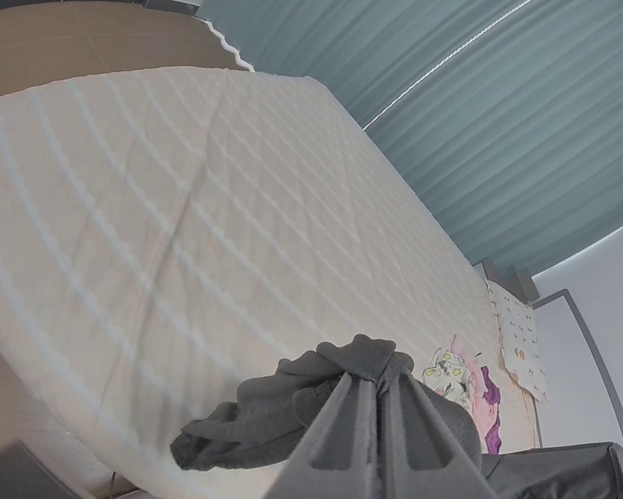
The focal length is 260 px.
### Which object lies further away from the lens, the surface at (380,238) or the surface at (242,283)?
the surface at (380,238)

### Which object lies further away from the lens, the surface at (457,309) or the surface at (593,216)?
the surface at (593,216)

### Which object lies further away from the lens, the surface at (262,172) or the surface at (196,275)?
the surface at (262,172)

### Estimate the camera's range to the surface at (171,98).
50.4 cm

